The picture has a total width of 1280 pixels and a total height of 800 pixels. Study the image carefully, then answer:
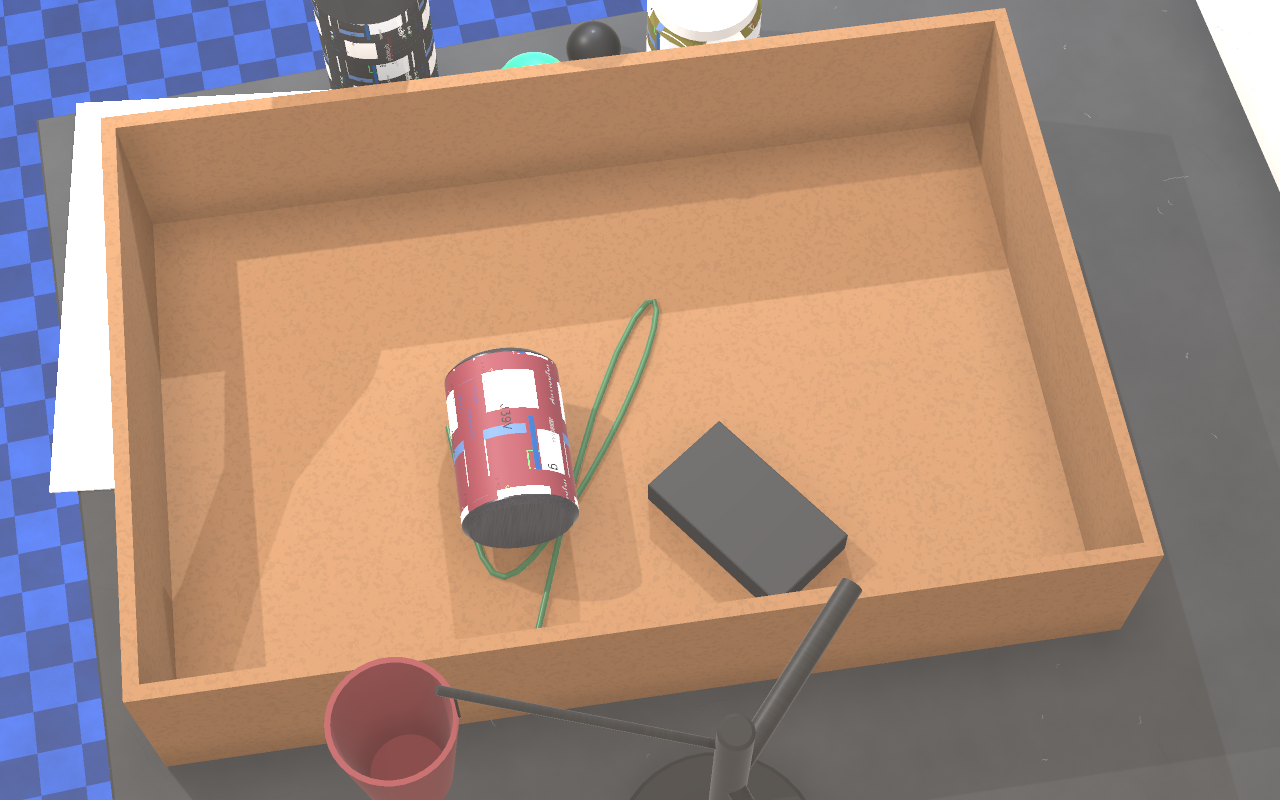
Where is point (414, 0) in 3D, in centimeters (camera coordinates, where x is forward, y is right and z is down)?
(133.3, -14.6, -25.9)

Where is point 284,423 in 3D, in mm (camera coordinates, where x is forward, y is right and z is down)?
(1358, -235, 16)

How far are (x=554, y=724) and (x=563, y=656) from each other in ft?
0.32

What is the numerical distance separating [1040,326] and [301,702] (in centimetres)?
53.8

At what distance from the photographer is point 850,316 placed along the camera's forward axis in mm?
1397

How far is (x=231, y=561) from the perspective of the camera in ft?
4.31

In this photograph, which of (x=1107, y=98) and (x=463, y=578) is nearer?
(x=463, y=578)

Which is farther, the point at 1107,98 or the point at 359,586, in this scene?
the point at 1107,98

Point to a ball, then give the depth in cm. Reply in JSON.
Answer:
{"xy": [592, 41], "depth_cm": 146.0}

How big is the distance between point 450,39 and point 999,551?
143.9 cm

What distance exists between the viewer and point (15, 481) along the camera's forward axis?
7.494ft

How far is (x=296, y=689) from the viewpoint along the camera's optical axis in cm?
117.1

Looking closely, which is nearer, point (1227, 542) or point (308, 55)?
point (1227, 542)

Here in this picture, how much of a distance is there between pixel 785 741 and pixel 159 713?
377mm

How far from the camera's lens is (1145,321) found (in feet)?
4.60

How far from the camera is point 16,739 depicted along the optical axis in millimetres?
2148

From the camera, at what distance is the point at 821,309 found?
1.40 meters

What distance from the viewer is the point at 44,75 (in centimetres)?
253.7
